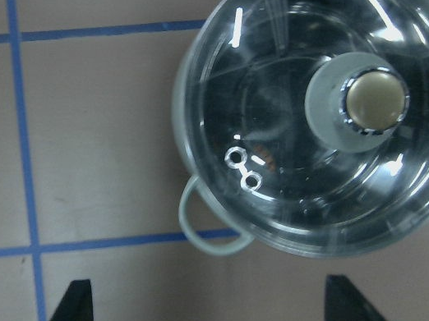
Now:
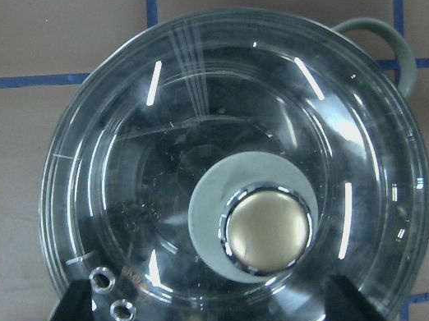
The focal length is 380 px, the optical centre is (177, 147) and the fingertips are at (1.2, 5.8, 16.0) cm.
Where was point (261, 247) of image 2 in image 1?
[375, 111]
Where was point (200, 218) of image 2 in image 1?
[316, 102]
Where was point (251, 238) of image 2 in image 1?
[366, 106]
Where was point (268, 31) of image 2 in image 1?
out of view
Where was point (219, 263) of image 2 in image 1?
[329, 136]
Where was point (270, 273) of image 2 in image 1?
[382, 131]
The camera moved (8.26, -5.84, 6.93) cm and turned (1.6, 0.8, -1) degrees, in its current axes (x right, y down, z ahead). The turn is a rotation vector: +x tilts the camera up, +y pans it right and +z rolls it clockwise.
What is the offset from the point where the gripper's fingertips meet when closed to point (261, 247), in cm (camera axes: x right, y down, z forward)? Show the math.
In image 1: (375, 111)
Lens distortion: small
Corrected for the turn = (375, 111) rotated by (-1.6, -0.8, 1) degrees = (368, 125)
Disparity in y = 125 - 247 = -122 px
Pixels from centre = 125 - 147 = -22 px
Depth = (focal length * move down - pixels from centre * move ahead) / disparity = (380 * (-5.84) - (-22) * 6.93) / (-122) = (-2219.2 - (-152.46)) / (-122) = -2066.74 / (-122) = 16.9 cm
Right of the camera = (x - centre x) * depth / focal length = (261 - 177) * 16.9 / 380 = 3.7 cm
Down from the camera = (y - centre y) * depth / focal length = (247 - 147) * 16.9 / 380 = 4.4 cm
From the fingertips = (right, down, depth) - fingertips = (3.7, 4.4, 16.9) - (1.2, 5.8, 16.0) = (2.5, -1.4, 0.9) cm
Would closing now pinch that exact spot? maybe
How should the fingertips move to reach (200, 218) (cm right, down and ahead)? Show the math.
In image 1: (316, 102)
Lens distortion: small
Corrected for the turn = (316, 102) rotated by (-1.6, -0.8, 1) degrees = (310, 115)
Disparity in x = 310 - 200 = 110 px
Pixels from centre = 310 - 177 = 133 px
Depth = (focal length * move right - pixels from centre * move ahead) / disparity = (380 * 8.26 - 133 * 6.93) / 110 = (3138.8 - 921.69) / 110 = 2217.11 / 110 = 20.2 cm
Right of the camera = (x - centre x) * depth / focal length = (200 - 177) * 20.2 / 380 = 1.2 cm
Down from the camera = (y - centre y) * depth / focal length = (218 - 147) * 20.2 / 380 = 3.8 cm
From the fingertips = (right, down, depth) - fingertips = (1.2, 3.8, 20.2) - (1.2, 5.8, 16.0) = (0.0, -2.0, 4.2) cm
Would closing now pinch that exact spot? no
